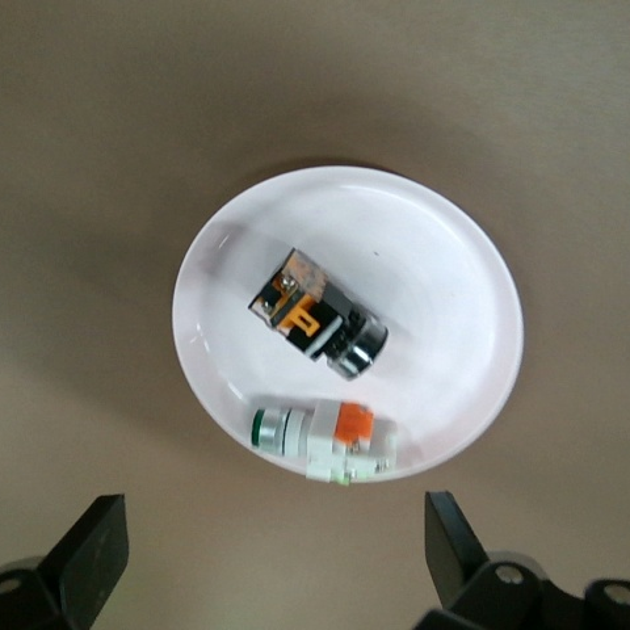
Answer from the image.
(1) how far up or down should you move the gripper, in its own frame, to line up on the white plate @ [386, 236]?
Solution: up: 8.9 cm
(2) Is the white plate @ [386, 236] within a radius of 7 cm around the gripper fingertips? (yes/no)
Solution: no
